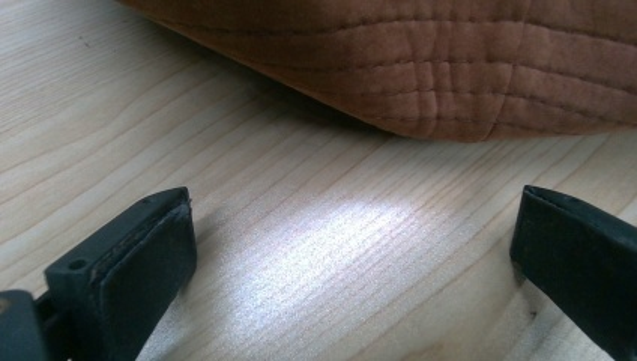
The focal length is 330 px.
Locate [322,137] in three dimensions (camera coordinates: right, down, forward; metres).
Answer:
(0.001, -0.017, 0.125)

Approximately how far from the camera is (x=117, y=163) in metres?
0.119

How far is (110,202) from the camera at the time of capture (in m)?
0.113

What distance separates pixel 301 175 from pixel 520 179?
0.080 metres

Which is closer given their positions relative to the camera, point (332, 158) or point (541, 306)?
point (541, 306)

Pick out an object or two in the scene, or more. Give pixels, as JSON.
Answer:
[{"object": "brown hat", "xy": [421, 68]}]

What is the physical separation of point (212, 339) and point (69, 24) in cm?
15.4

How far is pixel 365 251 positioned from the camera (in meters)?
0.108

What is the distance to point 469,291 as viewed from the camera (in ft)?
0.339

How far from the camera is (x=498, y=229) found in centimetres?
11.1

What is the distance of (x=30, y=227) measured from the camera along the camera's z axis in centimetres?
10.9

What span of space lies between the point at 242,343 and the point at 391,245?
0.055 m

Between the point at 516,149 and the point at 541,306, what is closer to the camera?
the point at 541,306

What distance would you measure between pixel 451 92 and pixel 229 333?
101 mm

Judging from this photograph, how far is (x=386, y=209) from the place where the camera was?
114mm

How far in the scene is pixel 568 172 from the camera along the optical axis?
12.1 centimetres

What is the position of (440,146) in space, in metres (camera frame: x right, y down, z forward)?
(0.046, -0.013, 0.124)
